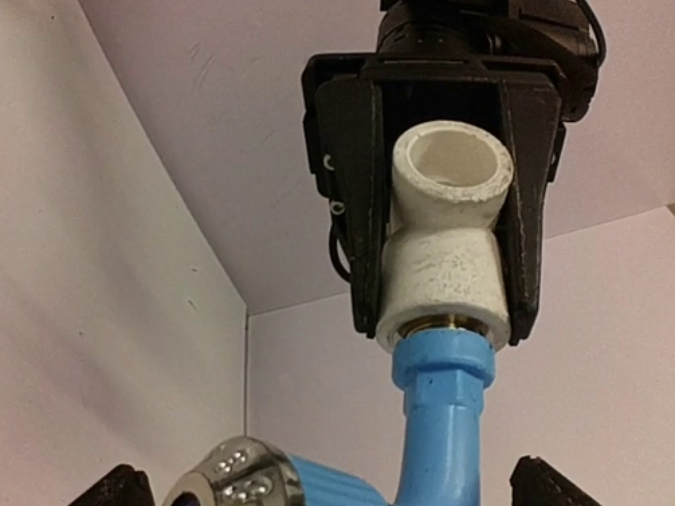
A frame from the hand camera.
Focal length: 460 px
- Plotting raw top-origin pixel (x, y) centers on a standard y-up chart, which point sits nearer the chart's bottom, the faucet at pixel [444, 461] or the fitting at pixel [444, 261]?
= the fitting
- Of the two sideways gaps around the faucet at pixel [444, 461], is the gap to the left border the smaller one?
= no
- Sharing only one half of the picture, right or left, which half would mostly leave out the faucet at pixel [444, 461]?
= left
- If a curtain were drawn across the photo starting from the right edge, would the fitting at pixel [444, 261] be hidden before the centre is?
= yes
